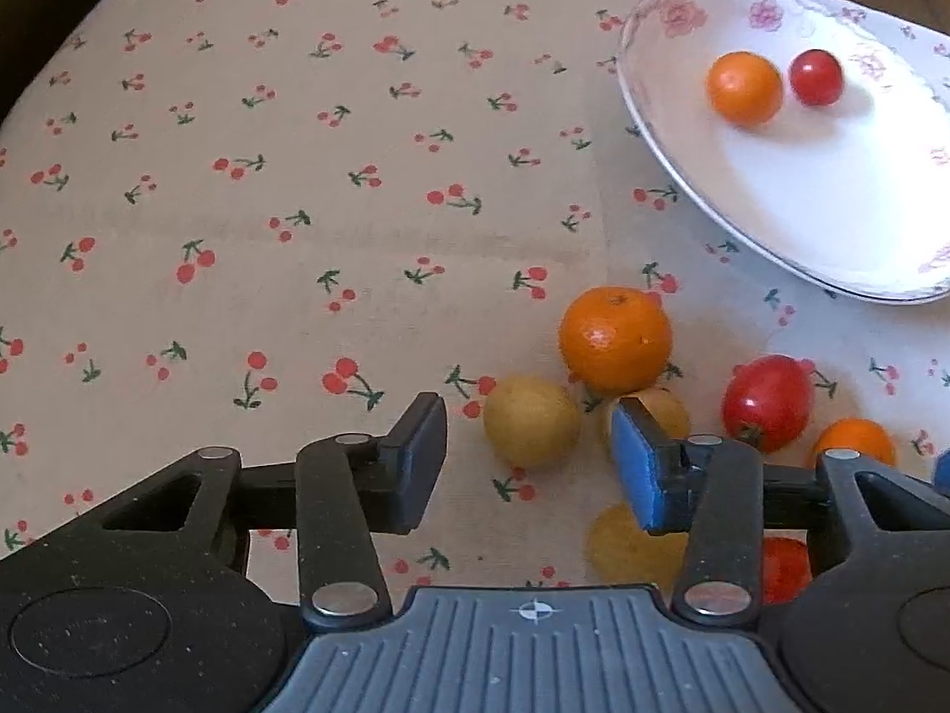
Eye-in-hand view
- camera range to the large orange: 0.181 m.
- camera range to the small tan round fruit: 0.171 m.
- camera range to the flowered plate: 0.259 m.
- camera range to the cherry tomato located at x=816, y=78: 0.275 m.
- camera range to the bench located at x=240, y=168: 0.215 m.
- camera range to the red oblong tomato located at x=767, y=403: 0.185 m.
- estimated 3D distance, the bench to the large orange located at x=615, y=339: 0.148 m.
